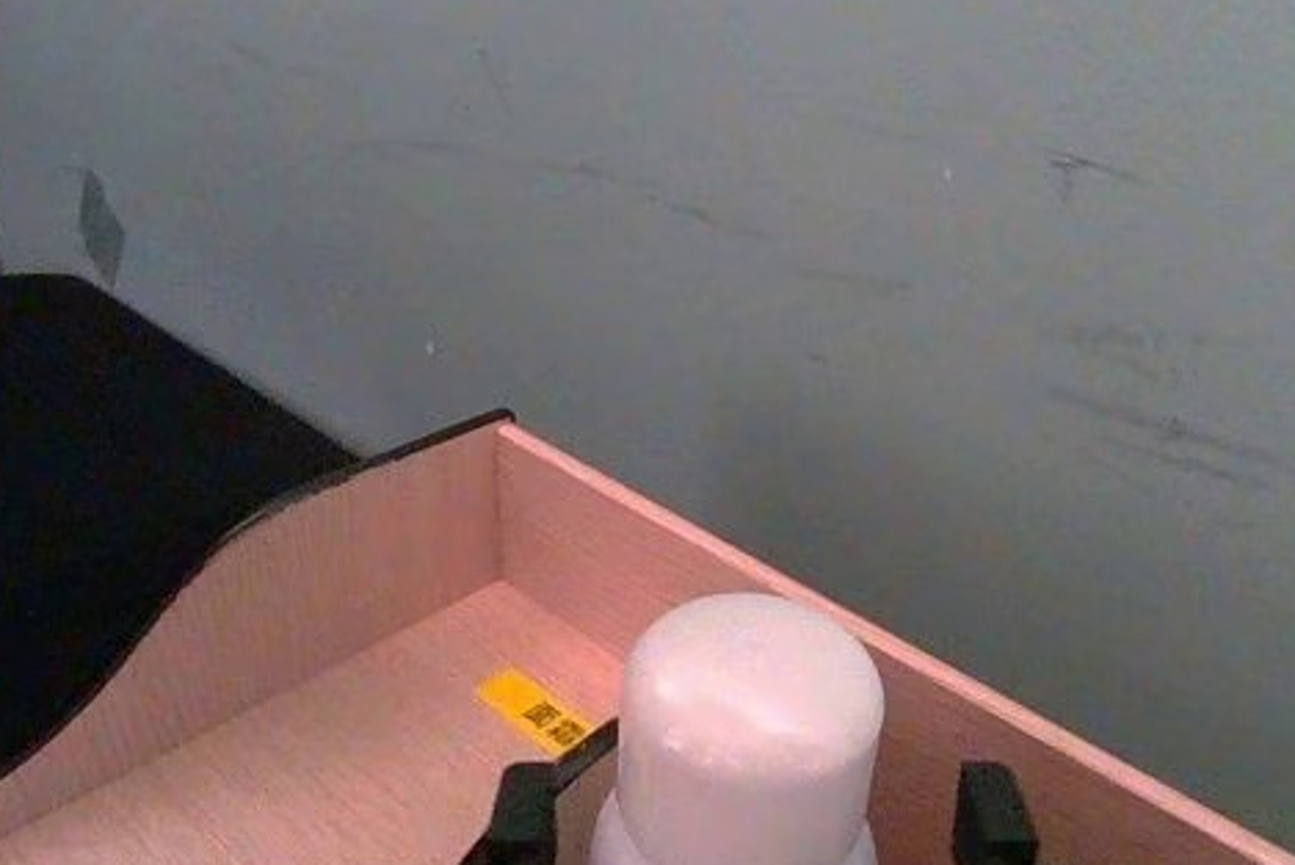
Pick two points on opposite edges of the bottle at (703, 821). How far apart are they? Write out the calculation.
Real size ≈ 3.8 cm
Endpoints: (601, 818), (869, 827)
Size in the image = sqrt((869 - 601)^2 + (827 - 818)^2) = 268 px
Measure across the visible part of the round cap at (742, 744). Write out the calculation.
Real size ≈ 3.4 cm
Endpoints: (619, 744), (873, 744)
Size in the image = 873 - 619 = 254 px
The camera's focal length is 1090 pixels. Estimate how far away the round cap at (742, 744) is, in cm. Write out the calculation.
Distance = focal length * real size / size in the image = 1090 * 3.4 / 254 = 14.6 cm
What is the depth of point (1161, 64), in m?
0.246
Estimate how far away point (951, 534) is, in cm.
33.4
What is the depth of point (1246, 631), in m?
0.281
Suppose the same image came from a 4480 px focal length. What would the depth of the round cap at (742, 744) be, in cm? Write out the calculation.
Distance = focal length * real size / size in the image = 4480 * 3.4 / 254 = 60.0 cm
